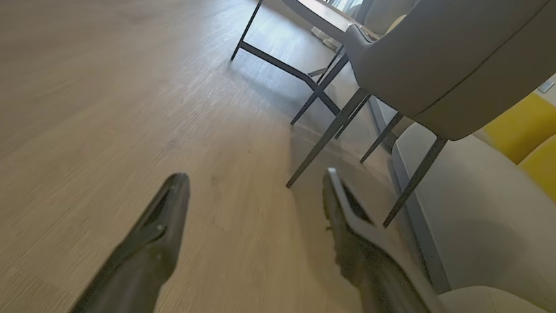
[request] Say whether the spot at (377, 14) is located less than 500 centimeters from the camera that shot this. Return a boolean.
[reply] True
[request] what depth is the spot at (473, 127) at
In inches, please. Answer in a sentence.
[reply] Seen from the camera, the spot at (473, 127) lies at a depth of 40.6 inches.
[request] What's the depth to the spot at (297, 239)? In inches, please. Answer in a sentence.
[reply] The distance between the lens and the spot at (297, 239) is 39.6 inches.
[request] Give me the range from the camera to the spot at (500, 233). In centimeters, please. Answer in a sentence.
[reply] The spot at (500, 233) sits 98.0 centimeters from the camera.
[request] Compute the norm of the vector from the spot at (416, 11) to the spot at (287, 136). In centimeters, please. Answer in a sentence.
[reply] Between the spot at (416, 11) and the spot at (287, 136), the distance is 76.0 centimeters.
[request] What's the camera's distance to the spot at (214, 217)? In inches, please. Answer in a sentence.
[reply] The spot at (214, 217) is at a depth of 35.6 inches.
